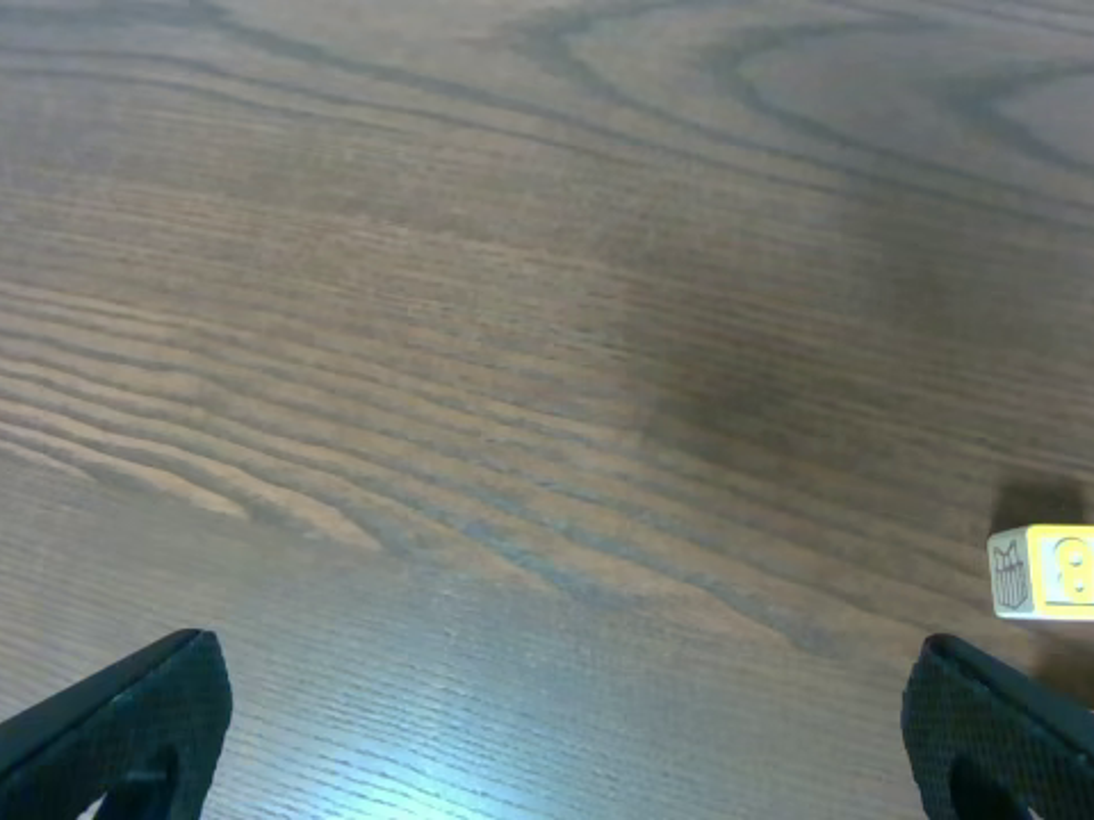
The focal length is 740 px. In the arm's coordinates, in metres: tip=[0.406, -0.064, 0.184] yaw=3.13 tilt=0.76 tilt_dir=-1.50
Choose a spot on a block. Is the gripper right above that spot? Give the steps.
Block: pixel (1058, 566)
Going straight down, the gripper lands at: (595, 649)
Error right in the picture ≈ 0.154 m
Error up in the picture ≈ 0.028 m
Picture right, in the arm's axes = (cos(yaw), sin(yaw)) = (cos(3.13), sin(3.13)) = (-1.000, 0.012)
Picture up, in the arm's axes = (-sin(yaw), cos(yaw)) = (-0.012, -1.000)
Move = error right × picture right + error up × picture up = 0.154 × (-1.000, 0.012) + 0.028 × (-0.012, -1.000) = (-0.154, -0.026) m
Target = tip + move = (0.406, -0.064) + (-0.154, -0.026) = (0.252, -0.090) m
Length of the move = √((-0.154)² + (-0.026)²) = 0.156 m
Lined up (within 0.02 m)? 0.156 ≥ 0.02, so no
